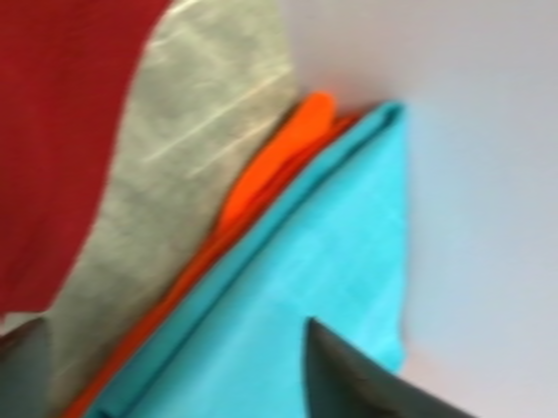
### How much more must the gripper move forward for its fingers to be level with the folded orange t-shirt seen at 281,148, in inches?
4.7

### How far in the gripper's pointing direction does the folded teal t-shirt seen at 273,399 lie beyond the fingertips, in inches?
1.4

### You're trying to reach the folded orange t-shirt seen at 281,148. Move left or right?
right

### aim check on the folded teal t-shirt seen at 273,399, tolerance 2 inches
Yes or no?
No.

